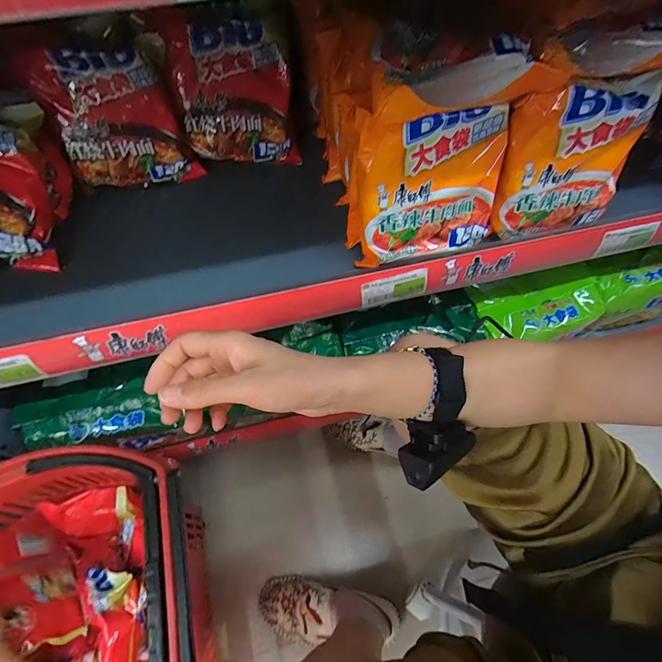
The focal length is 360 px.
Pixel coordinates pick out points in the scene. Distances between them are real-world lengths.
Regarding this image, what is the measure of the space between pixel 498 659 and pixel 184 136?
677 millimetres

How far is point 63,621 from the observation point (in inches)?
10.13

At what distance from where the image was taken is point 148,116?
1.332 feet

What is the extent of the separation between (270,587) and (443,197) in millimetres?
689

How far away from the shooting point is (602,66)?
0.323 meters

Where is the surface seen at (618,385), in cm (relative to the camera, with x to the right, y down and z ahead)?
(22.1, 4.2, 27.7)

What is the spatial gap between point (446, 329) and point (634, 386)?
0.943 ft

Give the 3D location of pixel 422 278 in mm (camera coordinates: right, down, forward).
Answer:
(106, -61, 418)

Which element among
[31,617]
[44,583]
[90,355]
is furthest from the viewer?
[90,355]

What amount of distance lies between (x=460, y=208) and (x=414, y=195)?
0.195 feet

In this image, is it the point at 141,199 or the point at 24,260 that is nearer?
the point at 24,260

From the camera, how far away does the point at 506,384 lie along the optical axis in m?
0.294

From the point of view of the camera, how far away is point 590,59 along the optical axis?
314 millimetres

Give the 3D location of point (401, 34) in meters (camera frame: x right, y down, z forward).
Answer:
(0.058, -0.245, 0.297)

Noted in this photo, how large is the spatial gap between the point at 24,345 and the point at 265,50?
0.405m

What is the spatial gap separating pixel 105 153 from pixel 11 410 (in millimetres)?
345

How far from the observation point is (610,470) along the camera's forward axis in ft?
1.206

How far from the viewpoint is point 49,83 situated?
14.63 inches

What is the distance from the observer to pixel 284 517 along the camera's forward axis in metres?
0.713

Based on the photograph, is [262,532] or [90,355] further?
[262,532]

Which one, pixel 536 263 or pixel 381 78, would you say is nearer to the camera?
pixel 381 78

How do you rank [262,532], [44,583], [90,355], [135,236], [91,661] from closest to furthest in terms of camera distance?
[44,583] → [90,355] → [91,661] → [135,236] → [262,532]

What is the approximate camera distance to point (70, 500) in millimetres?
515
